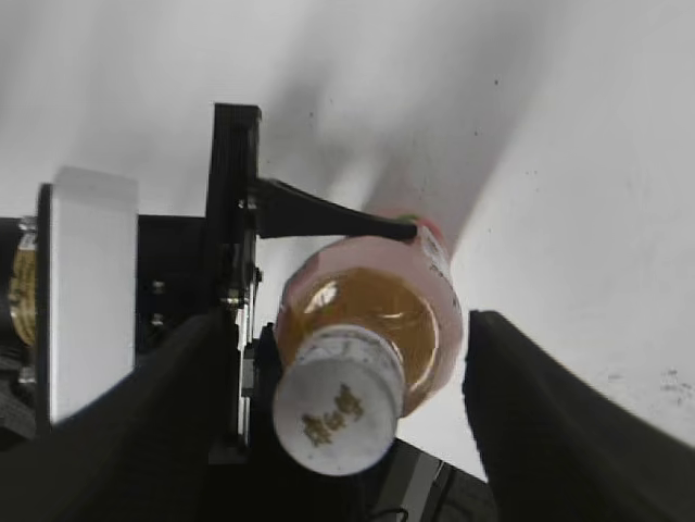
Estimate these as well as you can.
The bottle has a width of 59 millimeters.
As far as I can tell, the cap is 120 millimeters from the camera.
The span of the cap from edge to edge is 28 millimeters.
The actual distance between the bottle at (392, 345) and the cap at (339, 397) is close to 24 millimeters.
